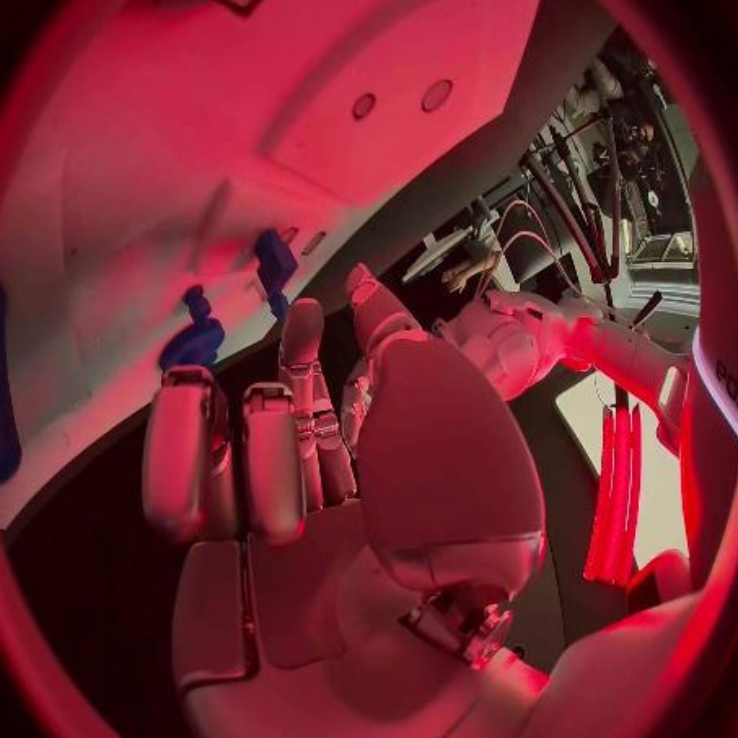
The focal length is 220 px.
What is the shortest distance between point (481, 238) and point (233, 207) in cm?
159.4

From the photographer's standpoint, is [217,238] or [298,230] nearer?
[217,238]

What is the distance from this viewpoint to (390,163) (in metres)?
0.13

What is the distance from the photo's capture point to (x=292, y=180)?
0.306 feet

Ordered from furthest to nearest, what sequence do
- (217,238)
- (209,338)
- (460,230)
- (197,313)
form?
1. (460,230)
2. (209,338)
3. (197,313)
4. (217,238)

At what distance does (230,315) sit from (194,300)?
7.2 centimetres

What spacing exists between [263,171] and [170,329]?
109 millimetres

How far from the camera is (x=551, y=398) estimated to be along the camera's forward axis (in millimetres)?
1854

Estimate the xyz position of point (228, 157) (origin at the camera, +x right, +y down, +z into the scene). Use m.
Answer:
(-0.054, -0.068, 0.060)

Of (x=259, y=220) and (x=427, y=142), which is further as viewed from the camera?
(x=427, y=142)

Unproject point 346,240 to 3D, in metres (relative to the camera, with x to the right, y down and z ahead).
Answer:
(-0.024, -0.113, 0.225)

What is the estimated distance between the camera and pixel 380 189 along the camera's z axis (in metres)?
0.16

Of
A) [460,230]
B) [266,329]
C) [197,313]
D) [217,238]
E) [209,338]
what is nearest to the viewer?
[217,238]

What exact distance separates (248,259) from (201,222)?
0.04m

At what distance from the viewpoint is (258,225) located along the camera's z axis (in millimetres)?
100

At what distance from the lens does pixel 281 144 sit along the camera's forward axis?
2.62 inches

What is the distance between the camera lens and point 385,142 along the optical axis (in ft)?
0.34

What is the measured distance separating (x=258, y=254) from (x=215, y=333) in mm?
80

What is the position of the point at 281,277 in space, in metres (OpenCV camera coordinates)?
(-0.047, -0.040, 0.109)

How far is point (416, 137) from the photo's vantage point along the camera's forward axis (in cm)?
11.5

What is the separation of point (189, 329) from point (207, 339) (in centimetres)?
1.7

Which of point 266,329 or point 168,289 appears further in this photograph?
point 266,329

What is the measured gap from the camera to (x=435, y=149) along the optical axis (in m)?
0.14
